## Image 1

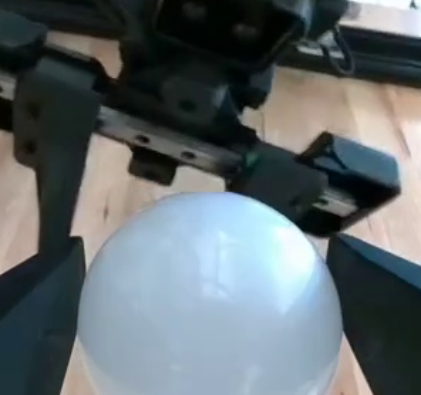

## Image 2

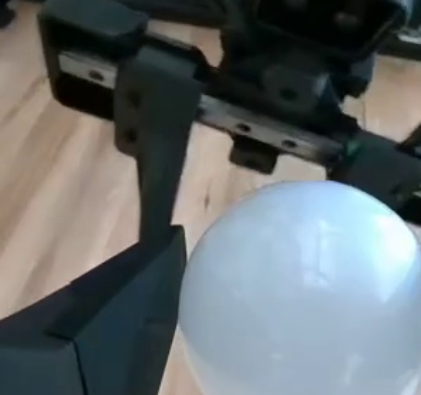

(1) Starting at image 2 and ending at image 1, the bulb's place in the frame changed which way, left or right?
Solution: Left.
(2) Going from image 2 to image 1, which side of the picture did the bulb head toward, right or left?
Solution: Left.
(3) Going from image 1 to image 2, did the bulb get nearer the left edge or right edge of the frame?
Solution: Right edge.
